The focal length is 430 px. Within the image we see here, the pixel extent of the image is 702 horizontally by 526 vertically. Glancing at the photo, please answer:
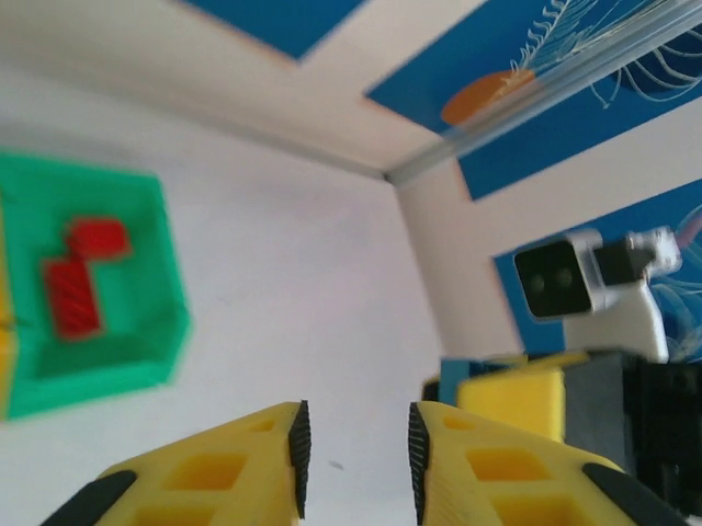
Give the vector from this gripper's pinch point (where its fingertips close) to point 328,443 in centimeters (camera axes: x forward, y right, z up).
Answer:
(42.7, -3.0, -18.4)

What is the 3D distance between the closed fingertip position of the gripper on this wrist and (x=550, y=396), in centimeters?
9.4

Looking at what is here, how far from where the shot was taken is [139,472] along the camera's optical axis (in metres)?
0.06

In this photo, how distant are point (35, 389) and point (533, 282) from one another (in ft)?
1.07

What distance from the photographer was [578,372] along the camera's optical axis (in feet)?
0.54

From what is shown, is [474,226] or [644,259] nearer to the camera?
[644,259]

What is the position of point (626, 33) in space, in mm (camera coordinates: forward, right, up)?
(645, 416, 346)

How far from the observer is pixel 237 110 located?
586mm

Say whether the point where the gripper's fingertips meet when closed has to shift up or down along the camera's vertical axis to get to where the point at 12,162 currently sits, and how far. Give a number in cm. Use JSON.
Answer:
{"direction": "up", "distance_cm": 10.5}

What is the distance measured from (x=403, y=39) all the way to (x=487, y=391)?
50.2 centimetres

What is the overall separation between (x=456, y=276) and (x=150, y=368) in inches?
23.96

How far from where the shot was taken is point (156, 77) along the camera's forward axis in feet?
1.61

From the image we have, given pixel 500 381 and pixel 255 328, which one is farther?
pixel 255 328

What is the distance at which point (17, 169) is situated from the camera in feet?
0.99

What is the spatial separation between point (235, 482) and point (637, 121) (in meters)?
0.79

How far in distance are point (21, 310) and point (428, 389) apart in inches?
10.26

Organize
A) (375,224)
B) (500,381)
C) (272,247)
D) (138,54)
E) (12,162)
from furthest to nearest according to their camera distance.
1. (375,224)
2. (272,247)
3. (138,54)
4. (12,162)
5. (500,381)

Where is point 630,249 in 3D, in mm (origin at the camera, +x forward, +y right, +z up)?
(199, 130, 6)

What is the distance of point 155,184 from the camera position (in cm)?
38.0

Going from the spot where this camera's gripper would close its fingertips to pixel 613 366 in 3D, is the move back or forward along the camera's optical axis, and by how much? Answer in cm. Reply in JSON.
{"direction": "forward", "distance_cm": 8.0}

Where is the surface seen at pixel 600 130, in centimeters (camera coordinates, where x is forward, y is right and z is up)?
(68.8, 40.1, 21.2)

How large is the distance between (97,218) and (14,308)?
12.8 cm

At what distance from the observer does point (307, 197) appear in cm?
66.0

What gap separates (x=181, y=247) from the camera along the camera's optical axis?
46.8cm

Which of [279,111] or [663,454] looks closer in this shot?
[663,454]

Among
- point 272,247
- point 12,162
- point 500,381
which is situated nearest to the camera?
point 500,381

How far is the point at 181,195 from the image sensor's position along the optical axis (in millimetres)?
492
